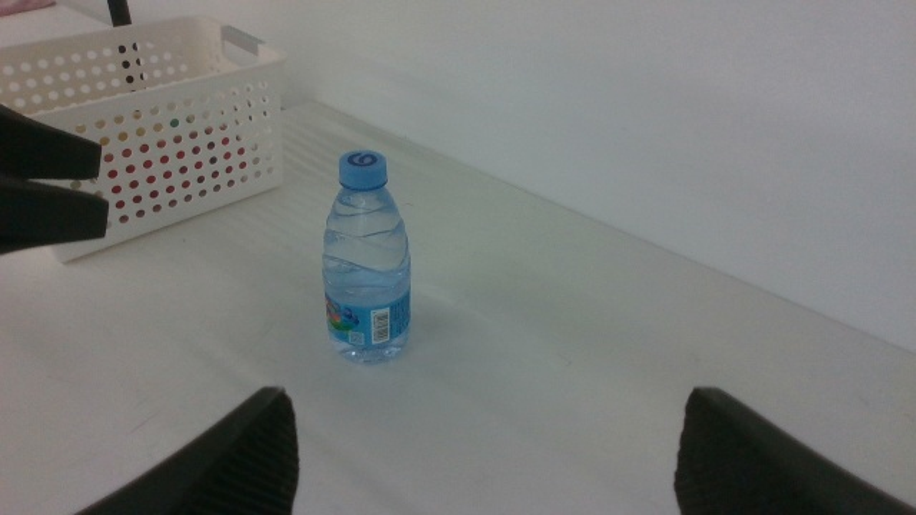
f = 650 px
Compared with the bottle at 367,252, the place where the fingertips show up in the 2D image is lower.
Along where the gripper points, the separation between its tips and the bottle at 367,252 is 315 millimeters.
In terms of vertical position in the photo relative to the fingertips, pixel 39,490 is further down.
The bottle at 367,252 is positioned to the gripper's left.
